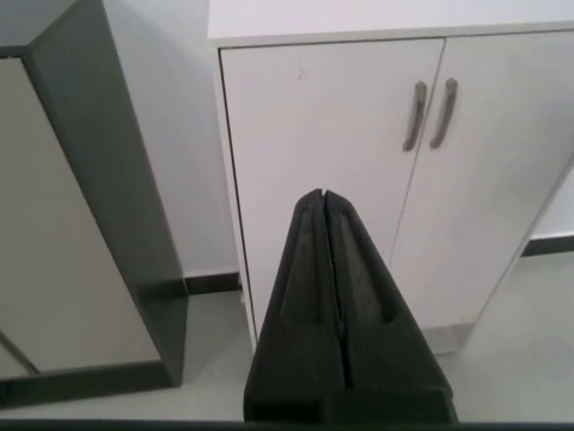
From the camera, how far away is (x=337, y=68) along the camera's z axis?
0.40 metres

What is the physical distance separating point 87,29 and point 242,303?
2.193ft

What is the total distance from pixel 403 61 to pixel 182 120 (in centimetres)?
42.0

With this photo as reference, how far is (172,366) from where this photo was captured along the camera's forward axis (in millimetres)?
777

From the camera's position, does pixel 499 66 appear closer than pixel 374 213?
Yes

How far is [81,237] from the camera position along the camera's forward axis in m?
0.51

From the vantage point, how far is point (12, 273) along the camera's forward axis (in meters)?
0.54

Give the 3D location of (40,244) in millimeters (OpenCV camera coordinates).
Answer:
(-323, 39, 513)

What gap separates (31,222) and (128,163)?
0.18 metres

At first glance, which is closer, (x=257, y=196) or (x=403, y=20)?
(x=403, y=20)

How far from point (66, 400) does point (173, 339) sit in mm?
254

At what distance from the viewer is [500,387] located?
81.7 centimetres

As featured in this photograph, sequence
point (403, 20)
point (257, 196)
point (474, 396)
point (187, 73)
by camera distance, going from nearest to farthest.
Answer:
1. point (403, 20)
2. point (257, 196)
3. point (187, 73)
4. point (474, 396)

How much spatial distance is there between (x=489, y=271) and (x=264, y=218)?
16.54 inches

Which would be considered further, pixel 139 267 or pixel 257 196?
pixel 139 267

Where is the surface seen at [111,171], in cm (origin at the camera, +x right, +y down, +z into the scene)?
(-24.6, -6.1, 55.3)

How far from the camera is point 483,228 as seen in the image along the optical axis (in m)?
0.59

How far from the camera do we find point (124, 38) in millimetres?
597

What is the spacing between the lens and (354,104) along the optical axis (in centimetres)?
42.9

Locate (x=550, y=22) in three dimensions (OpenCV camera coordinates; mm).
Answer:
(267, -195, 391)

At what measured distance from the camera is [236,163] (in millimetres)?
462

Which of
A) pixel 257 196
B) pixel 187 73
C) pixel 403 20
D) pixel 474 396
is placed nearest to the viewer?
pixel 403 20

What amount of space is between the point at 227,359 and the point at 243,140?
59.4 centimetres
